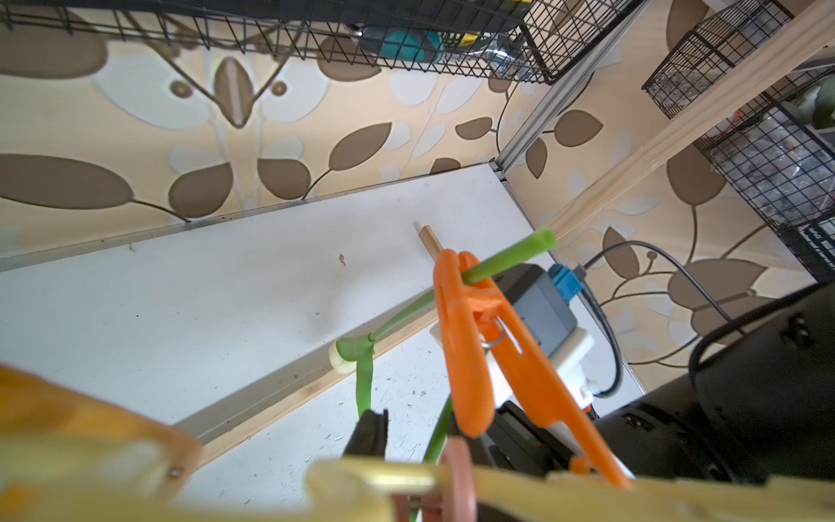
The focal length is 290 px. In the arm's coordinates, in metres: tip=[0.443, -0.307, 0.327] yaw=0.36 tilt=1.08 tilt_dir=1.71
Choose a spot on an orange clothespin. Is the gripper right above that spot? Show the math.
Orange clothespin: pixel (456, 324)
Going straight down, the gripper lands at: (416, 424)
Error right in the picture: about 0.002 m
Error up in the picture: about 0.024 m
Picture right, in the arm's axes = (cos(yaw), sin(yaw)) = (cos(0.36), sin(0.36)) = (0.936, 0.352)
Picture up, in the arm's axes = (-sin(yaw), cos(yaw)) = (-0.352, 0.936)
Move = error right * picture right + error up * picture up = 0.002 * (0.936, 0.352) + 0.024 * (-0.352, 0.936) = (-0.007, 0.023) m
New position = tip + move = (0.443, -0.307) + (-0.007, 0.023) = (0.436, -0.284) m
Distance to move = sqrt((-0.007)^2 + 0.023^2) = 0.024 m
Lined up (within 0.02 m)? 0.024 >= 0.02, so no
